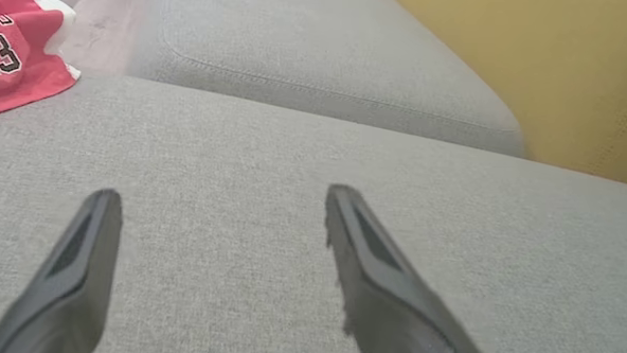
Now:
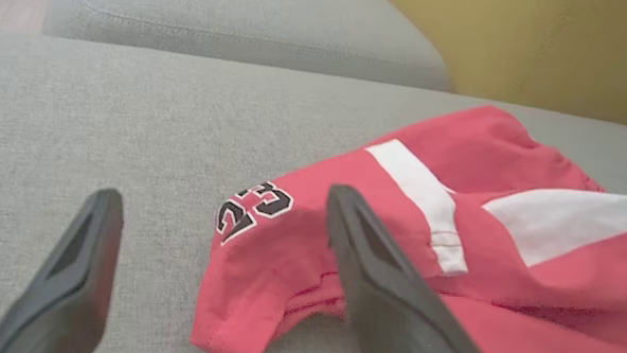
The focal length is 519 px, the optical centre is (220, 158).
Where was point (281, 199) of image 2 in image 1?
hidden
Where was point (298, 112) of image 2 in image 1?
[376, 170]
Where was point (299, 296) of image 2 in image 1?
hidden
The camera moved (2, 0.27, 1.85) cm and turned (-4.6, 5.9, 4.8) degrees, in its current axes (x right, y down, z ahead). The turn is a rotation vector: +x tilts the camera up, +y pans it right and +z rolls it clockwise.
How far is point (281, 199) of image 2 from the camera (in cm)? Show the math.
Same point in image 1: hidden, so can't triangulate
Estimated depth ≈ 21.6 cm
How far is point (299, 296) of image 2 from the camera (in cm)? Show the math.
Same point in image 1: hidden, so can't triangulate
Estimated depth ≈ 21.8 cm
